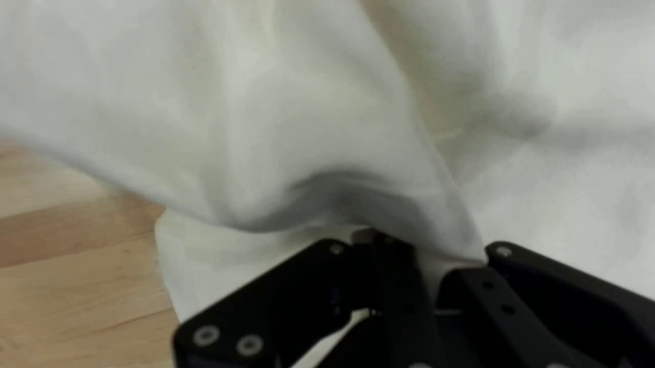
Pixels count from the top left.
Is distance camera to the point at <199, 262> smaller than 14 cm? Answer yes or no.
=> No.
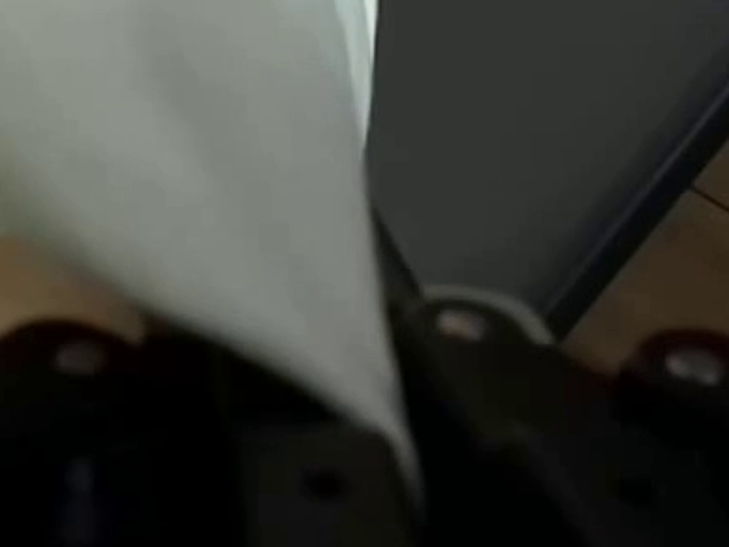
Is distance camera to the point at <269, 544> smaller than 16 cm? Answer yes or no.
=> Yes.
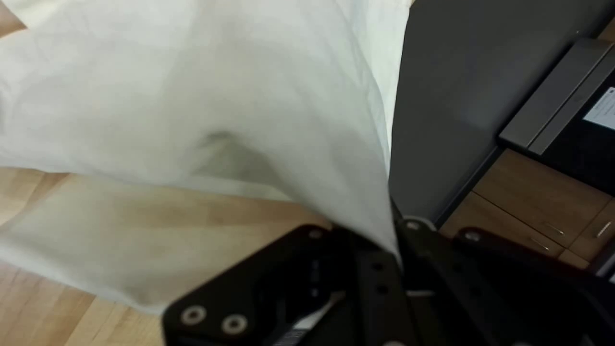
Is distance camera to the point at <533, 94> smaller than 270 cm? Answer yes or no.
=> Yes.
